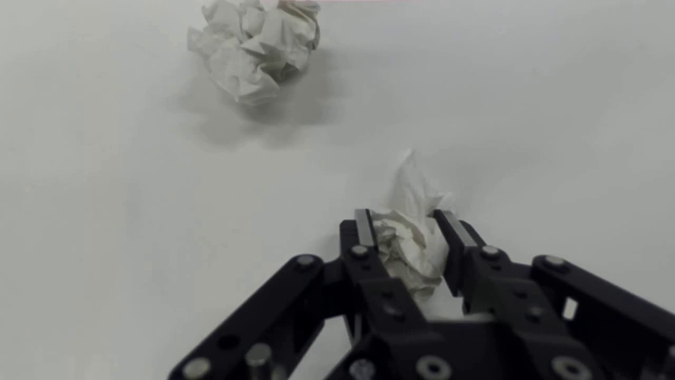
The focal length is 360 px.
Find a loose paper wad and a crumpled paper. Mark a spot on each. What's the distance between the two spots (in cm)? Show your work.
Loose paper wad: at (255, 52), depth ~ 13.2 cm
Crumpled paper: at (414, 251), depth ~ 15.0 cm
Gap in the image plane ~ 9.8 cm
Depth gap = 15.0 - 13.2 = 1.8 cm
Distance = sqrt(gap in the image plane**2 + depth gap**2) = sqrt(9.8**2 + 1.8**2) = 10.0 cm
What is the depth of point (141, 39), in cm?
16.1
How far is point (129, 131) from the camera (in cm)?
16.5
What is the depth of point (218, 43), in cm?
13.4
